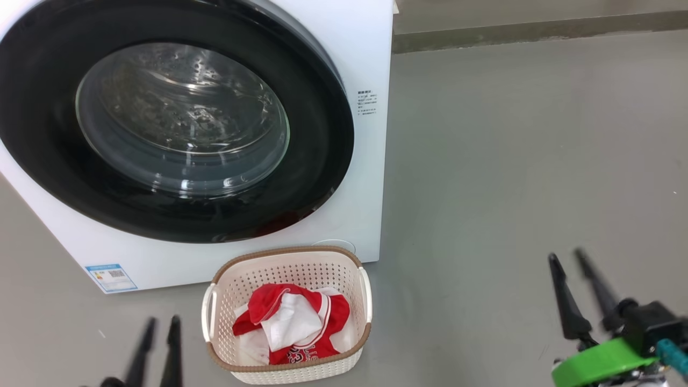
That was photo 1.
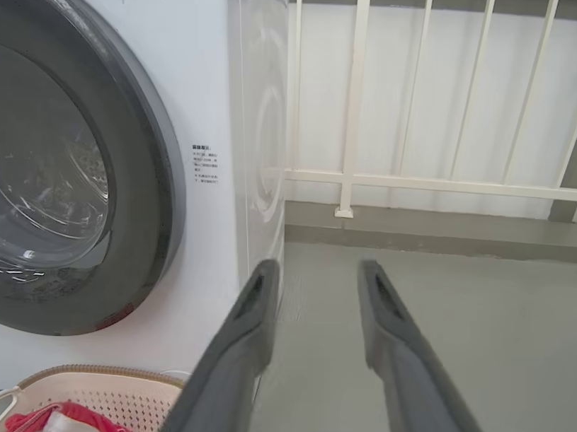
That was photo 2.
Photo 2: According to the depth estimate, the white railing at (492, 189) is 122.1cm from the camera.
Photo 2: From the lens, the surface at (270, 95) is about 59.4cm away.
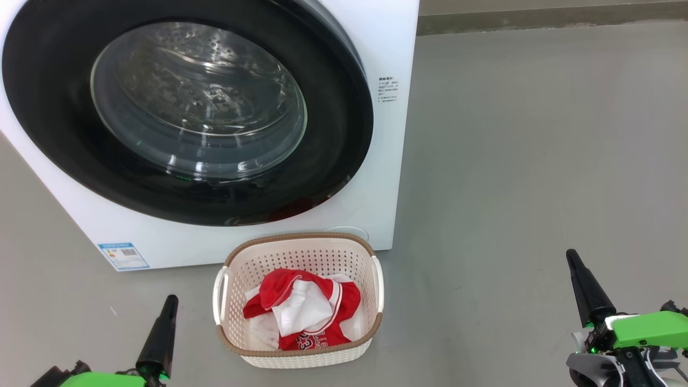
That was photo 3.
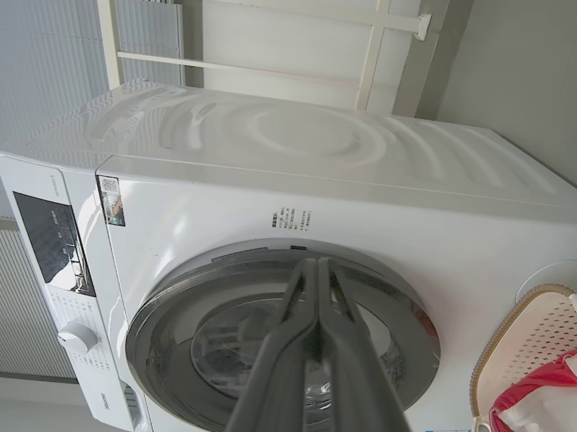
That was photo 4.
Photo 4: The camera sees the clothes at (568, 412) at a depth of 37.3cm.
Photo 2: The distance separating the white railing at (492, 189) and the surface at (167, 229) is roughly 119.8cm.
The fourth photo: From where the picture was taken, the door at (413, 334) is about 47.6cm away.
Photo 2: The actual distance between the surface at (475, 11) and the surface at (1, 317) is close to 145.4cm.
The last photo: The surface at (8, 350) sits 187.8cm from the camera.
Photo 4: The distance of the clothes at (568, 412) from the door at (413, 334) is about 19.0cm.
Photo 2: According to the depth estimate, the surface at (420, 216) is 134.9cm from the camera.
